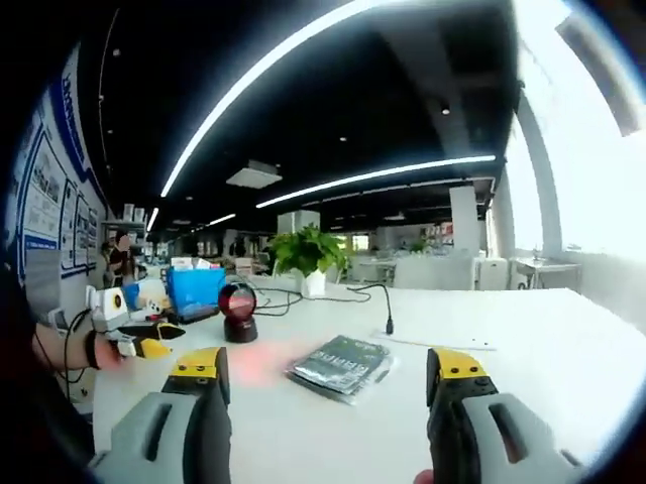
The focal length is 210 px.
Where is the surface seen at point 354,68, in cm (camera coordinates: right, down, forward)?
(19.5, -190.7, 165.3)

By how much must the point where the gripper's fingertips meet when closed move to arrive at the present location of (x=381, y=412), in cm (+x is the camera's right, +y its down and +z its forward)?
(4.3, 14.5, 7.2)

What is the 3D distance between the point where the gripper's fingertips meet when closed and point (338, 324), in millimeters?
458

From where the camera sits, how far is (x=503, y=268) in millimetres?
2064

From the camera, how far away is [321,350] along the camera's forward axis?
0.363 m

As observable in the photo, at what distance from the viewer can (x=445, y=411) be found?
0.175 ft

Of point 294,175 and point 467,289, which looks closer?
point 467,289

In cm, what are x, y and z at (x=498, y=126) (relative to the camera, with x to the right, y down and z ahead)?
(244.7, -184.9, 213.6)

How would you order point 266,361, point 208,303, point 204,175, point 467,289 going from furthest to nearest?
point 204,175, point 467,289, point 208,303, point 266,361

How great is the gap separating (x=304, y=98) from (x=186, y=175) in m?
3.325

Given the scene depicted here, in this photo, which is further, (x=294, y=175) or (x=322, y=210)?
(x=322, y=210)

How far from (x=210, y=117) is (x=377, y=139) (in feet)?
8.104

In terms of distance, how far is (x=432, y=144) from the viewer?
301.2 cm

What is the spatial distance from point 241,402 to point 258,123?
324.6 centimetres

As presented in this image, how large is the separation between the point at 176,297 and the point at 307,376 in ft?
1.882

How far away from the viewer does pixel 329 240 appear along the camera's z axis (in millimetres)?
921

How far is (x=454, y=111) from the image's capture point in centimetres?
211.1

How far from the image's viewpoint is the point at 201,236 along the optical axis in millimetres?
5317

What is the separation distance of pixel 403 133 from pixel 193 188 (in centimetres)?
480.5

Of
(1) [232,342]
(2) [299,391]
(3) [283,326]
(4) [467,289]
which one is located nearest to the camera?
(2) [299,391]

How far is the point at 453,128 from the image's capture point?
2483 millimetres

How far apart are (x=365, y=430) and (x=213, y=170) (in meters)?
4.768

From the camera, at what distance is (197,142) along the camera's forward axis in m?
2.335

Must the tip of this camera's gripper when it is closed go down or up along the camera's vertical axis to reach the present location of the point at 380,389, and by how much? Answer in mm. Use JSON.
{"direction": "down", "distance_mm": 145}

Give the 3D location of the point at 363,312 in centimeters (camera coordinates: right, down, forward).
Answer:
(8.9, 20.4, 66.3)

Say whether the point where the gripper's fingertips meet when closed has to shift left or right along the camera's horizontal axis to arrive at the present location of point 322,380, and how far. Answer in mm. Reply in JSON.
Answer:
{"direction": "left", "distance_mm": 31}

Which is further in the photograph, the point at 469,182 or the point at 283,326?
the point at 469,182
